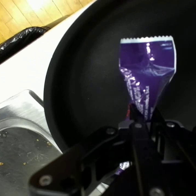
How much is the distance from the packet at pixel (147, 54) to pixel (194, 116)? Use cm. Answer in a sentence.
The real-world distance between the packet at pixel (147, 54) and pixel (194, 116) is approximately 17.1 cm.
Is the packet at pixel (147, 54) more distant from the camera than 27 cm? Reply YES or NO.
NO
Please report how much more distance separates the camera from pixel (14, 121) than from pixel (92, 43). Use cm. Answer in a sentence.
Compared with pixel (92, 43), pixel (14, 121) is farther from the lens by 9.4 cm.
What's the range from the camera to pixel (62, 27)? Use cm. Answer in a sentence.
The camera's distance to pixel (62, 27) comes out to 23.0 cm.
